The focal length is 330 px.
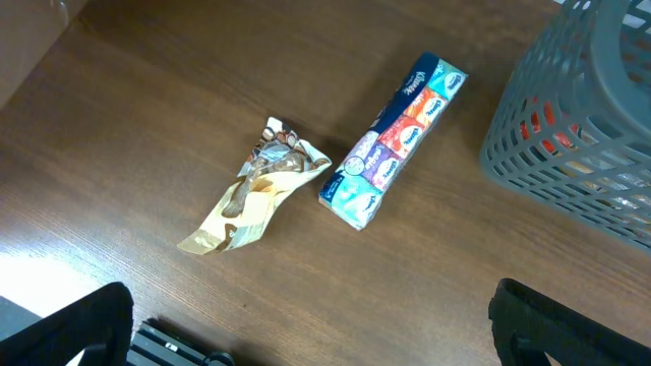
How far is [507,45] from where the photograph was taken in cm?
54.8

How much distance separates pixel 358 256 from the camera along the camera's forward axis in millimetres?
463

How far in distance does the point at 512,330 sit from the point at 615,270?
1.762 feet

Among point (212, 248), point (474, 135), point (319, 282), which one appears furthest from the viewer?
point (474, 135)

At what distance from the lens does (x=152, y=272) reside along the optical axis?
44.7 centimetres

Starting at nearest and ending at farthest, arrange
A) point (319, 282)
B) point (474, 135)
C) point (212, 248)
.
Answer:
point (212, 248) → point (319, 282) → point (474, 135)

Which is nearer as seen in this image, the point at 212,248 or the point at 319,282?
the point at 212,248

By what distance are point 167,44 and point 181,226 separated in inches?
11.52

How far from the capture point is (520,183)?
44.1cm

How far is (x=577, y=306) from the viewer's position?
1.511 ft

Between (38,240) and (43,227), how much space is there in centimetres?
1.8

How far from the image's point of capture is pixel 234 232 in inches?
15.98

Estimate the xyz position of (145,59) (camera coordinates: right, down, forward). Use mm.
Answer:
(-284, -196, 515)

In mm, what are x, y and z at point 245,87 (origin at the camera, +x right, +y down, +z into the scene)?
(-125, -149, 511)

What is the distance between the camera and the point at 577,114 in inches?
10.65

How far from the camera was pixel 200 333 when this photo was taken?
43.3 centimetres

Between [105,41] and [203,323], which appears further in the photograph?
[105,41]

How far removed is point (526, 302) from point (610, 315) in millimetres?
536

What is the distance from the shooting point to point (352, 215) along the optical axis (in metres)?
0.419

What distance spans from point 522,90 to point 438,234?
0.707 ft

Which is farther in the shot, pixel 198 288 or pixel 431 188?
pixel 431 188

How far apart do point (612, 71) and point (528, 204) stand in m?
0.308

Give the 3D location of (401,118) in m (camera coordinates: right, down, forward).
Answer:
(0.101, -0.088, 0.445)
